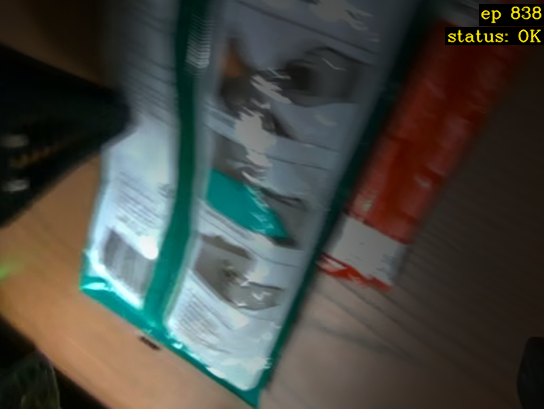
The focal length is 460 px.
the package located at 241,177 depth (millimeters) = 213
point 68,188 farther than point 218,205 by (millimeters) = 57
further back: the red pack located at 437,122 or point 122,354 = point 122,354
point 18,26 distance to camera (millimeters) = 251
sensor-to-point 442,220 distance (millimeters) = 189
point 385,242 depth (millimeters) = 203
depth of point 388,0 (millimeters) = 165
